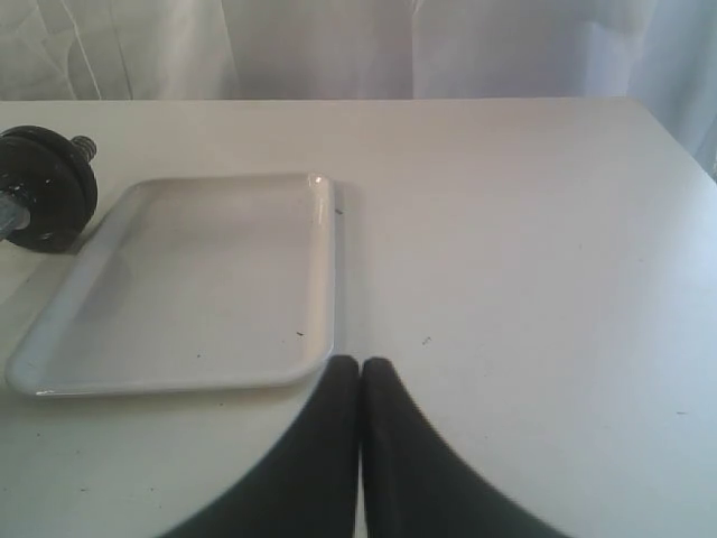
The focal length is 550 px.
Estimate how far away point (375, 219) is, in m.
0.51
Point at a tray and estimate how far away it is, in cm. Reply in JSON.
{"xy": [191, 291], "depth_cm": 42.4}
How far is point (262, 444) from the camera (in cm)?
30.7
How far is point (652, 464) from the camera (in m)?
0.29
